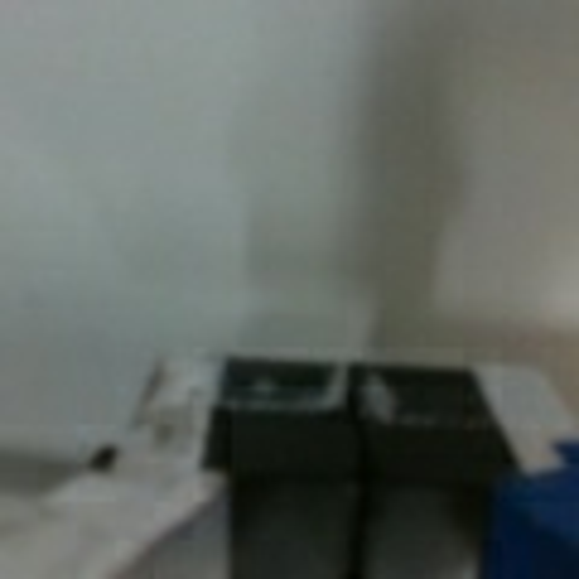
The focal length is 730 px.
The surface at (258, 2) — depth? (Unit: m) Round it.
around 0.08 m
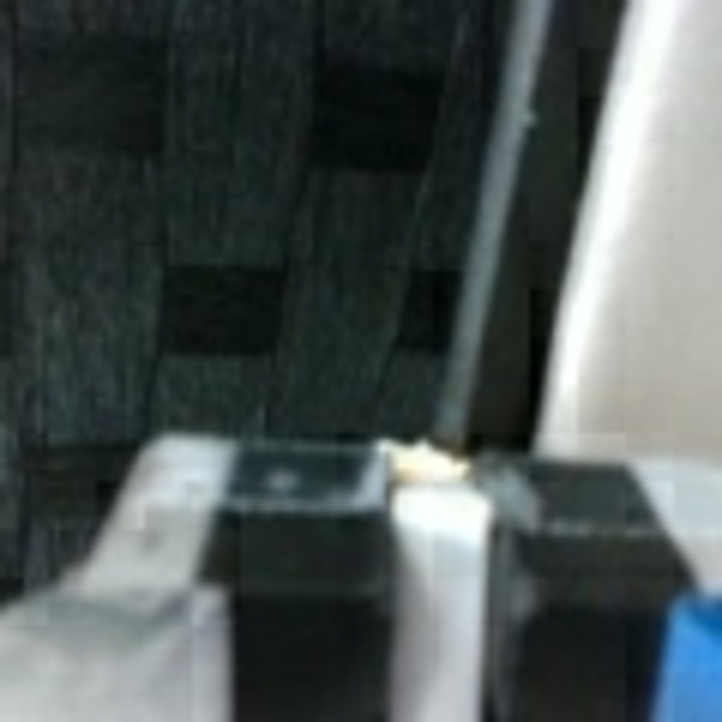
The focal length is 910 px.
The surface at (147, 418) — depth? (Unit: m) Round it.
around 0.28 m
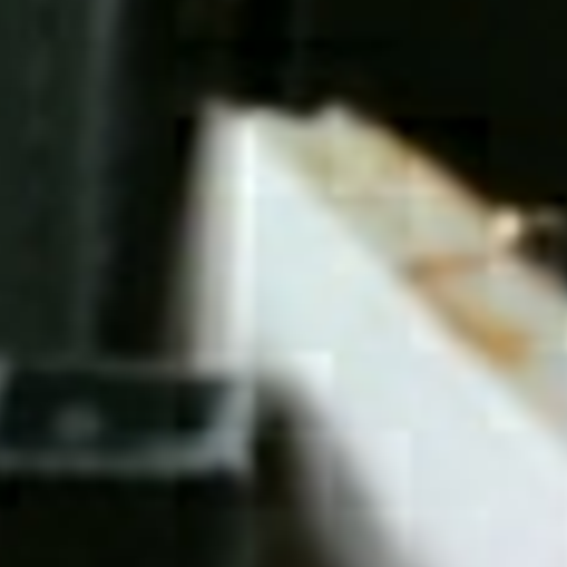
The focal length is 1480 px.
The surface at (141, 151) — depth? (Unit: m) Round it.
around 0.07 m
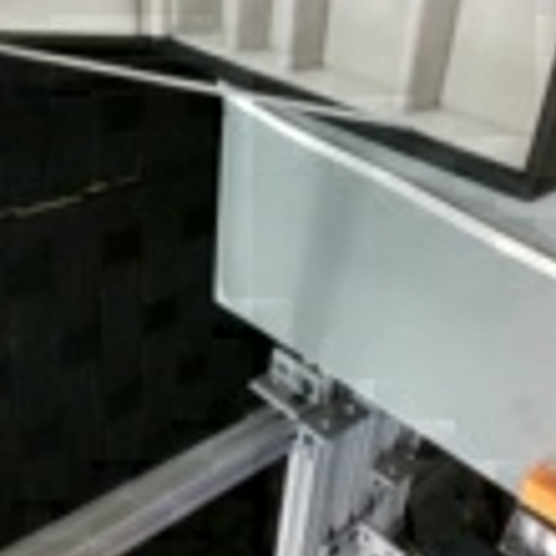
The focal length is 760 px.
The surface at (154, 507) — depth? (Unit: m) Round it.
around 0.44 m
